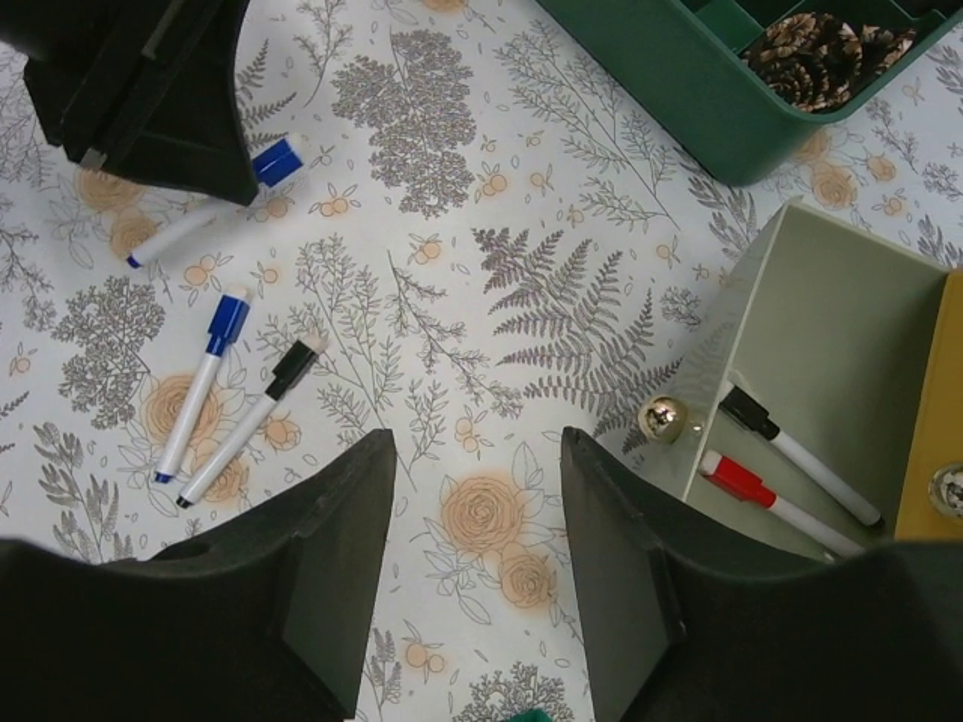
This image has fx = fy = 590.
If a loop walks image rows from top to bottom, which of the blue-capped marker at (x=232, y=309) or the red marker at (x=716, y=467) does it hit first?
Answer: The blue-capped marker
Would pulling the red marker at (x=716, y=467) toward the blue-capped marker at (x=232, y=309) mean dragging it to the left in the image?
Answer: Yes
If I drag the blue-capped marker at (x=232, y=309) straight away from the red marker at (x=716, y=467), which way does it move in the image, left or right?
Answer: Left
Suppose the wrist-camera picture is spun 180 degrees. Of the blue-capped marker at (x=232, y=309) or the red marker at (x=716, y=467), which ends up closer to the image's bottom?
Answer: The blue-capped marker
